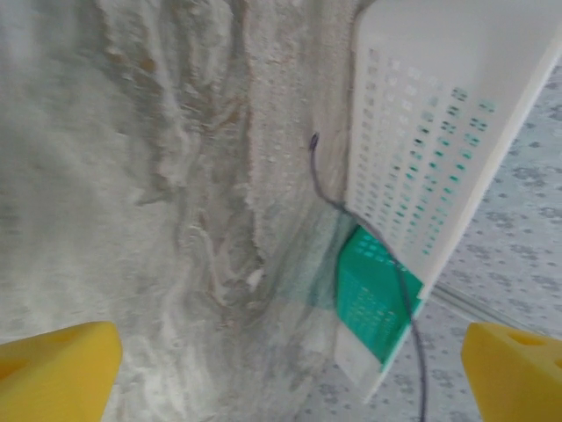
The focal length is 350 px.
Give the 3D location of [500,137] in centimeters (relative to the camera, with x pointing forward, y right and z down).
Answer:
(15.2, 9.6, -3.3)

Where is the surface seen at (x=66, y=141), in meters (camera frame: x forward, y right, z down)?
(0.100, -0.064, -0.021)

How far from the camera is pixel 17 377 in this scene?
0.06 meters

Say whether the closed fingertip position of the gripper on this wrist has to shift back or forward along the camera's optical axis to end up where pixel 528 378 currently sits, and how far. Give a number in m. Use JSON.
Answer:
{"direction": "back", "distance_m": 0.024}

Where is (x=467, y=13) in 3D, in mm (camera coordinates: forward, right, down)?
(157, 84, -91)

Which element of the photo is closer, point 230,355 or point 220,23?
point 220,23

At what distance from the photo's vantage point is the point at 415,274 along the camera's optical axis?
0.916 ft

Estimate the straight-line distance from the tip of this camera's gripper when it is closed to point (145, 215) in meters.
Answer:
0.08

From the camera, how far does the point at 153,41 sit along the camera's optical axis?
0.11 m

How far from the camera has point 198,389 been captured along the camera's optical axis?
254mm

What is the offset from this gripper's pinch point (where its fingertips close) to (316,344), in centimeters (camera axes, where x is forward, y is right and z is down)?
(46.0, 4.9, 17.8)

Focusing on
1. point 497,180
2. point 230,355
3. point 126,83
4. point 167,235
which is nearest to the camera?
point 126,83

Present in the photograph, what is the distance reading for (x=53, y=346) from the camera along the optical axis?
0.07m

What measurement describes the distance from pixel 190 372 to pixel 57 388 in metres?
0.18

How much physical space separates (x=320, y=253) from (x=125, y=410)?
222 millimetres

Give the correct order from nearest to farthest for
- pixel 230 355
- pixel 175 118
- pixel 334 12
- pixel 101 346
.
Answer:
1. pixel 101 346
2. pixel 175 118
3. pixel 334 12
4. pixel 230 355

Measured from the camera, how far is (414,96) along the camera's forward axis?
192 mm

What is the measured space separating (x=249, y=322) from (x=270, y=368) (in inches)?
5.75

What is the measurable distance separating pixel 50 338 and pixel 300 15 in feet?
0.53

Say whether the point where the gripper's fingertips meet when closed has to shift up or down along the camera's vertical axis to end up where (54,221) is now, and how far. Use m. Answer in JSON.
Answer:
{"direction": "up", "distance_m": 0.032}

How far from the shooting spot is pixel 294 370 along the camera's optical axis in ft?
1.66

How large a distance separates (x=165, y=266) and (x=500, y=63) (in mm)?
173

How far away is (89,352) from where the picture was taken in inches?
3.20

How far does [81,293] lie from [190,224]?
5.3cm

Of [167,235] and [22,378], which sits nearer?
[22,378]

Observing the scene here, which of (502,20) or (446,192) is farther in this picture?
(446,192)

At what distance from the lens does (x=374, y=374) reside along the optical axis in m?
0.55
